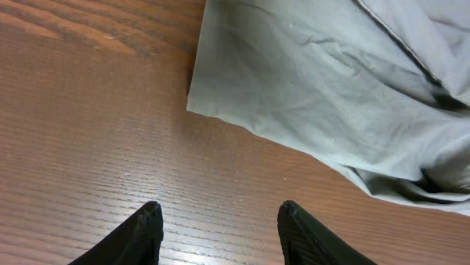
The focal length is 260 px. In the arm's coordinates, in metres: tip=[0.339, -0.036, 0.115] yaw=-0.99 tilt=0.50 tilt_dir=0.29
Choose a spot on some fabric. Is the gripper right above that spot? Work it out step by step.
Fabric: pixel (309, 76)
Where the gripper would land: (197, 166)
Gap right in the picture: about 0.100 m
Gap up in the picture: about 0.081 m
Picture right, in the arm's axes = (cos(yaw), sin(yaw)) = (cos(-0.99), sin(-0.99)) = (0.549, -0.836)
Picture up, in the arm's axes = (-sin(yaw), cos(yaw)) = (0.836, 0.549)
Move = gap right * picture right + gap up * picture up = 0.100 * (0.549, -0.836) + 0.081 * (0.836, 0.549) = (0.123, -0.039) m
Goal = tip + move = (0.339, -0.036) + (0.123, -0.039) = (0.462, -0.075) m
Length of the move = sqrt(0.123^2 + (-0.039)^2) = 0.129 m
Lined up (within 0.02 m)? 0.129 >= 0.02, so no
